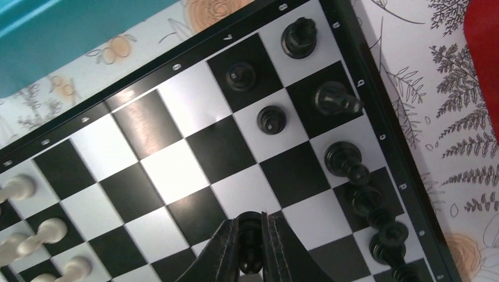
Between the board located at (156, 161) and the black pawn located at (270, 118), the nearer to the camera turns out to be the black pawn.
